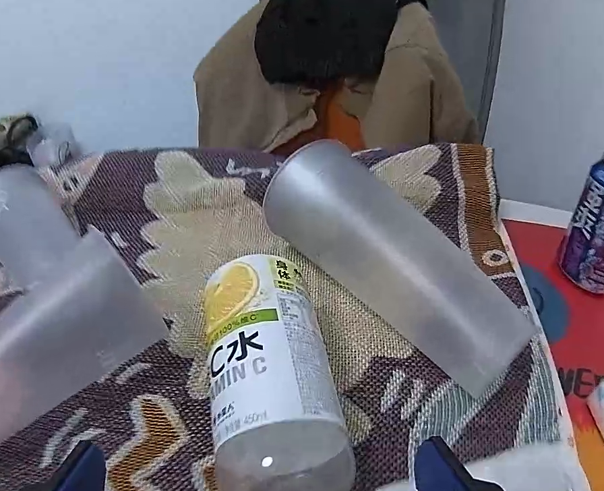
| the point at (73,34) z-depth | 133.6 centimetres |
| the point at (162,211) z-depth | 37.0 centimetres |
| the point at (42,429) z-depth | 20.2 centimetres |
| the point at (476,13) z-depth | 129.8 centimetres |
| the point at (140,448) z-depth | 19.9 centimetres |
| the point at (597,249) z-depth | 28.2 centimetres |
